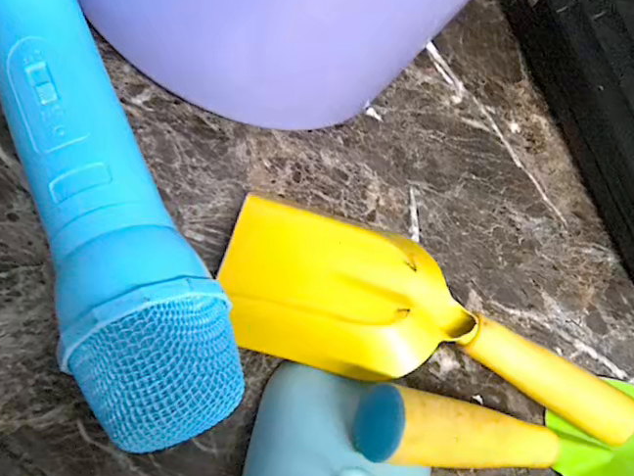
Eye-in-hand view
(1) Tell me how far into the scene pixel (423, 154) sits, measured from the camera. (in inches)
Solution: Around 13.2 inches
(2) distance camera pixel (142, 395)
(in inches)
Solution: Around 7.3 inches
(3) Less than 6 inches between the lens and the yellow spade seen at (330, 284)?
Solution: Nope
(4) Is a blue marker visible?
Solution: Nope
